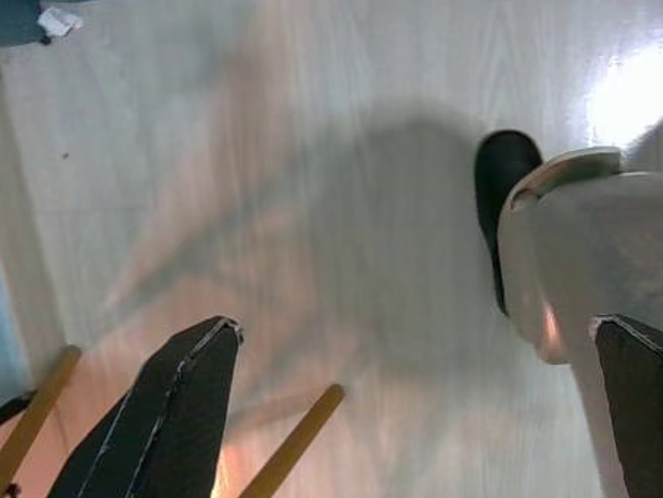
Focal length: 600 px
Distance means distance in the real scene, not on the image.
<question>Can you estimate how far the spot at (208, 28) is from the spot at (397, 429)?</question>
<answer>19.3 inches</answer>
<question>Tell which is farther away: the spot at (445, 76) or the spot at (312, 375).</question>
<answer>the spot at (312, 375)</answer>
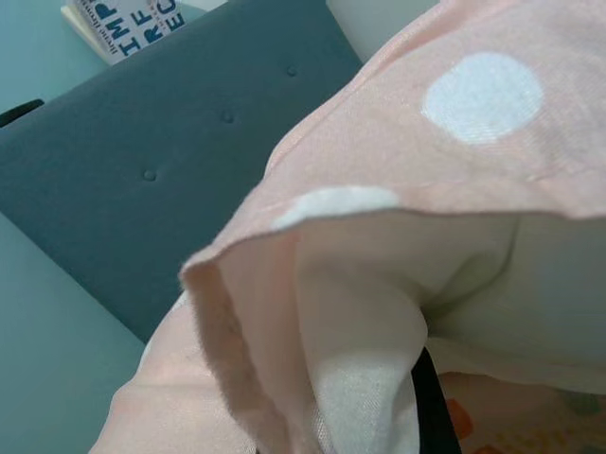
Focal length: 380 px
<question>Can you estimate how far the spot at (125, 149) is from the spot at (26, 120)?</question>
<answer>6.2 inches</answer>
<question>Tell which is farther away: the spot at (306, 30) or the spot at (525, 88).</question>
<answer>the spot at (306, 30)</answer>
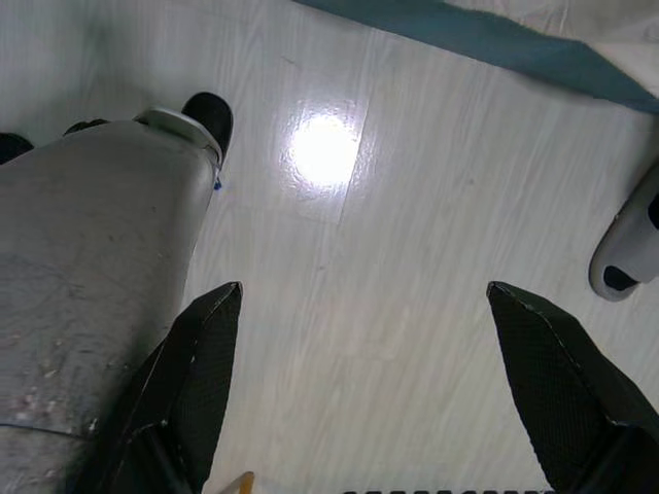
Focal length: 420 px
<question>Can you estimate how far the spot at (365, 267) is from the spot at (159, 427)?</question>
<answer>23.4 inches</answer>
<question>Tell which is farther away: the spot at (53, 96) or the spot at (159, 427).</question>
<answer>the spot at (53, 96)</answer>
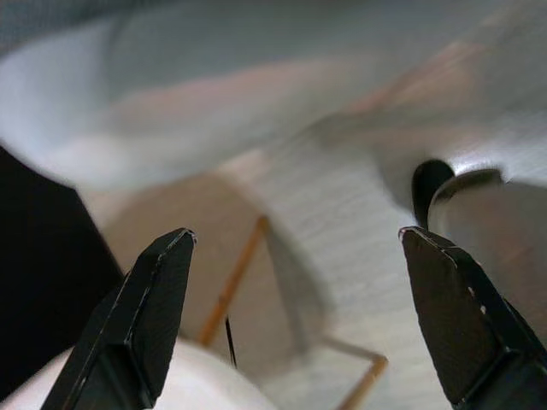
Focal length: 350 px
<question>Can you estimate how far the spot at (426, 90) is from the spot at (455, 150)?</question>
<answer>4.0 inches</answer>
<question>Tell which is farther away: the spot at (373, 285) or the spot at (426, 90).</question>
<answer>the spot at (373, 285)</answer>
